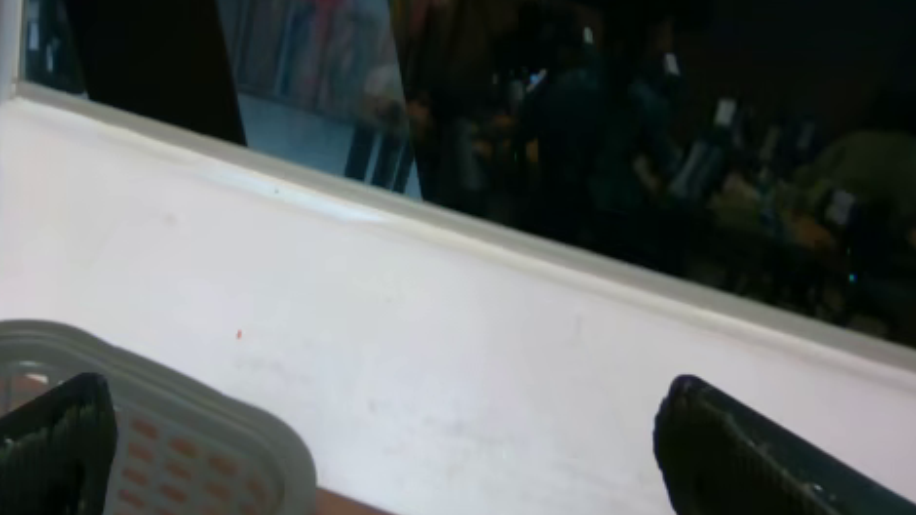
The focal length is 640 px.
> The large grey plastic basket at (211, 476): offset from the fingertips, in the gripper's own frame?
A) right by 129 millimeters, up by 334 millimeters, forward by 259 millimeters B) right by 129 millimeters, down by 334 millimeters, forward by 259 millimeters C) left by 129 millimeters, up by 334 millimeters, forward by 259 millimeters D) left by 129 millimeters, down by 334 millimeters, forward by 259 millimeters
D
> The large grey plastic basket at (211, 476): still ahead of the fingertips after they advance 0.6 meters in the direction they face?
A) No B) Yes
A
